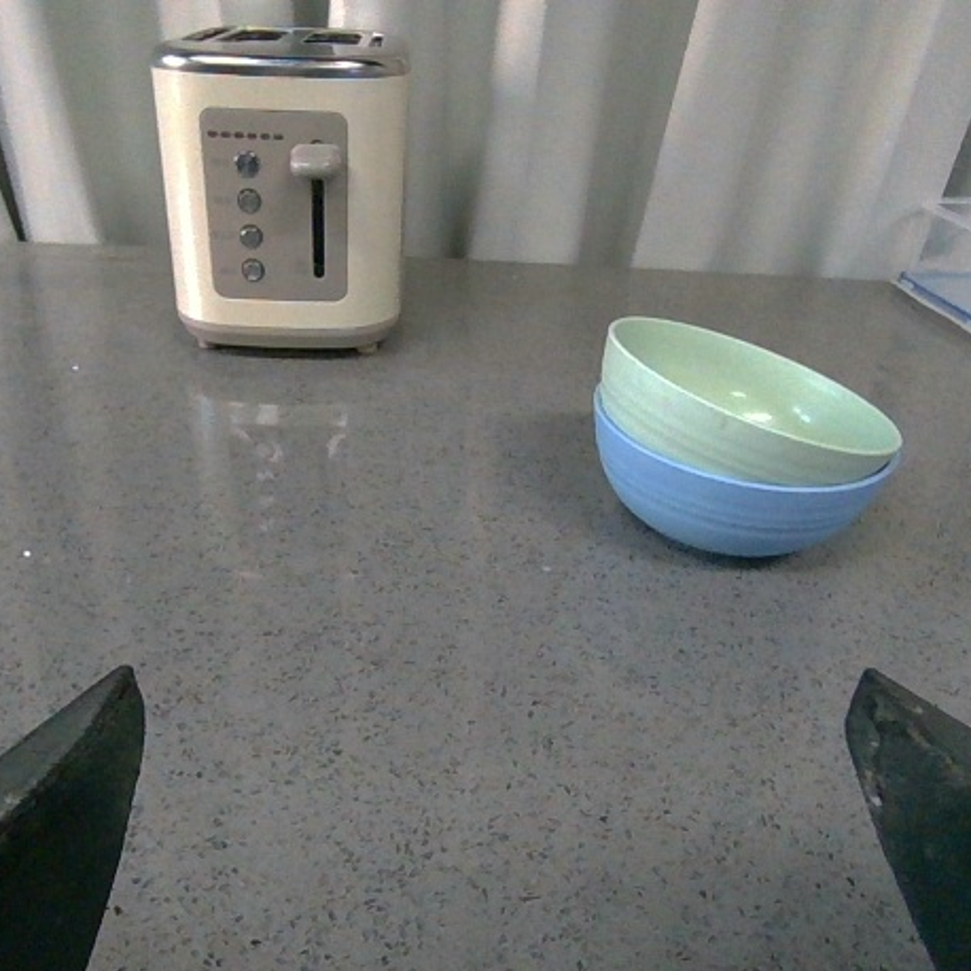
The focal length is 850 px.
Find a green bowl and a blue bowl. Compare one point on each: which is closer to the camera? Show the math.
Green bowl: at (751, 386), depth ~ 43.6 cm
Blue bowl: at (694, 507), depth ~ 35.4 cm
Compare the depths: 35.4 < 43.6
Closer to the camera: blue bowl
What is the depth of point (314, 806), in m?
0.27
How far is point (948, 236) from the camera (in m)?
0.72
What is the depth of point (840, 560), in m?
0.39
